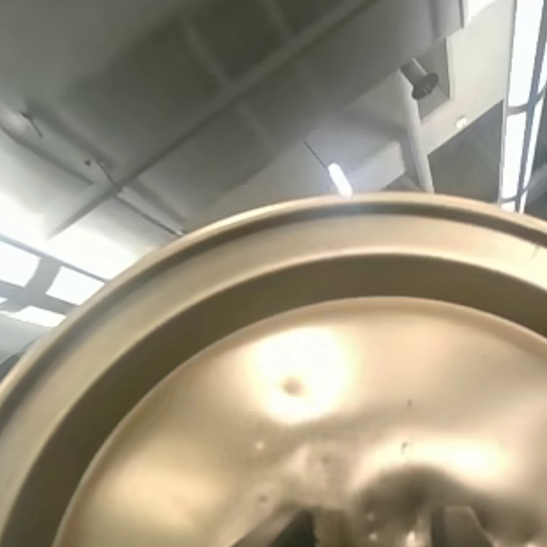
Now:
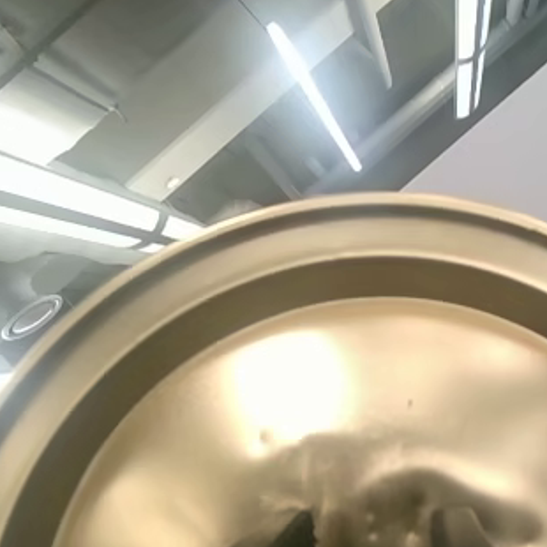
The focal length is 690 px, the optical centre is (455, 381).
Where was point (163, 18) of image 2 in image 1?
[236, 157]
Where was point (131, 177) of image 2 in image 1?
hidden
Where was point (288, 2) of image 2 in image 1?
[348, 145]
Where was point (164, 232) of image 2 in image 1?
hidden
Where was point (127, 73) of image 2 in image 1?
[198, 202]
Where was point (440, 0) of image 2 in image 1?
[487, 146]
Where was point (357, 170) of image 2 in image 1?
hidden
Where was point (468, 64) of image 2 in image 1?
[511, 202]
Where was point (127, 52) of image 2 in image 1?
[201, 185]
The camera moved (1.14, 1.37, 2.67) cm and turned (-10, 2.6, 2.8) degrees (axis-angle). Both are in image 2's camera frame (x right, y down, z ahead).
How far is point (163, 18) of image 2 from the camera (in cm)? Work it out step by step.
Same point in image 1: (236, 157)
Lens distortion: too large to triangulate
Depth ≈ 220.9 cm
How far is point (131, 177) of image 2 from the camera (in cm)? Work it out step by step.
Same point in image 1: hidden, so can't triangulate
Depth ≈ 313.4 cm
